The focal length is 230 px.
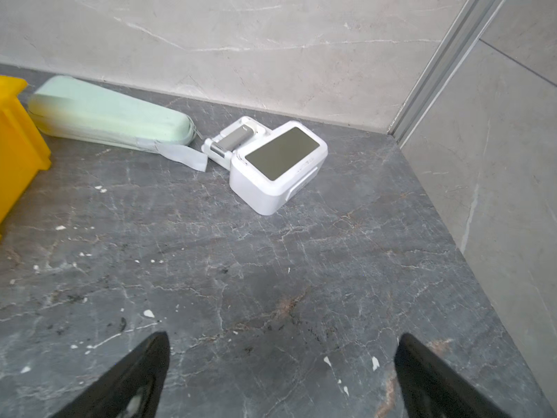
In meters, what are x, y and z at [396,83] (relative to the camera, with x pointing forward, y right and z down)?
(0.457, 0.235, -0.233)

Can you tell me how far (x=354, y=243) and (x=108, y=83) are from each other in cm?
46.9

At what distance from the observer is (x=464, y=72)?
40.0cm

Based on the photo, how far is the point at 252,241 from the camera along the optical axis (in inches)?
10.39

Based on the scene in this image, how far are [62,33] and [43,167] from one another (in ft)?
0.793

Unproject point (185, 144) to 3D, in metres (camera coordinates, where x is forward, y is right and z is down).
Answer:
(0.304, -0.119, -0.078)

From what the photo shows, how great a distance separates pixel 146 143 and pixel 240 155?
0.117 m

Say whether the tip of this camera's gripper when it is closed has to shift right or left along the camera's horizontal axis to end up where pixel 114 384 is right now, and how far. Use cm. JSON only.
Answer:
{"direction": "left", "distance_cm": 4.9}

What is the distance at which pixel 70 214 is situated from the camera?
24.1 cm

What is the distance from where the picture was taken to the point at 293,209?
30.3 centimetres

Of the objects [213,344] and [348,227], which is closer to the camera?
[213,344]

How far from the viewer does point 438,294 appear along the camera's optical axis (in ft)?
0.894

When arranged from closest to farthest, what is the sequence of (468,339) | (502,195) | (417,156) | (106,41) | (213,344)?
(213,344), (468,339), (502,195), (106,41), (417,156)

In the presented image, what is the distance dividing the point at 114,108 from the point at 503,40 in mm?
562

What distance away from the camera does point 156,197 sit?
27.3 centimetres

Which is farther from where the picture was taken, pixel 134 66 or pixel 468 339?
pixel 134 66

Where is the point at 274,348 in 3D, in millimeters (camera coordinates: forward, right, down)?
(206, -3, 114)

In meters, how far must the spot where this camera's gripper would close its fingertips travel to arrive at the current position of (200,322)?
0.138

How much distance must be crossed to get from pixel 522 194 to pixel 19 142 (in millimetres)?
587

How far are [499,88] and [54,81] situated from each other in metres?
0.614

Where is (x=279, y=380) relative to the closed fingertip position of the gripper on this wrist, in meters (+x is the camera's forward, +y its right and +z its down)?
(0.097, -0.002, 0.081)

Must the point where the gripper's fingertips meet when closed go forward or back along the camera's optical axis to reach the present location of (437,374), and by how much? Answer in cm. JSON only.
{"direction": "back", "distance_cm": 2.7}

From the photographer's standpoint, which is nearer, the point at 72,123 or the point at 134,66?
the point at 72,123

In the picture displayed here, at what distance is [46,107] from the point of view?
0.269 meters

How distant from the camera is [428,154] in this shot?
457 mm

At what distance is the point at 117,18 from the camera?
35.4cm

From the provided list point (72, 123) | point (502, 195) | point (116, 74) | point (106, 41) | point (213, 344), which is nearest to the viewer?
point (213, 344)
